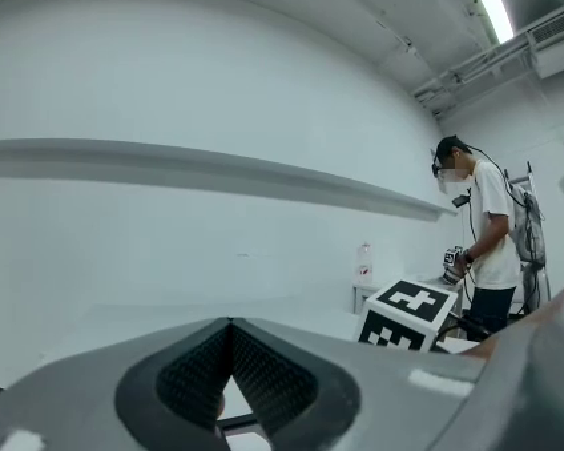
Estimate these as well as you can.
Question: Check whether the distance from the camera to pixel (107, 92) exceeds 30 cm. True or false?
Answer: True.

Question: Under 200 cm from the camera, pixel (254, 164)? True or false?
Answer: True.

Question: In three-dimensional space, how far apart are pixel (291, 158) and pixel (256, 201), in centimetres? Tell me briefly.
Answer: About 30.0 cm.

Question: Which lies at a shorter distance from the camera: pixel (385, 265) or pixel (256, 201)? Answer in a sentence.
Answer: That would be pixel (256, 201).

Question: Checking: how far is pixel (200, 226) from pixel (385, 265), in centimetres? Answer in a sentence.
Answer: I get 148.3 cm.

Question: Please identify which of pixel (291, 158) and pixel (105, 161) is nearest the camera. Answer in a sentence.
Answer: Pixel (105, 161) is nearer the lens.

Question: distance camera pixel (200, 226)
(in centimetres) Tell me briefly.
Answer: 91.1 cm or so.

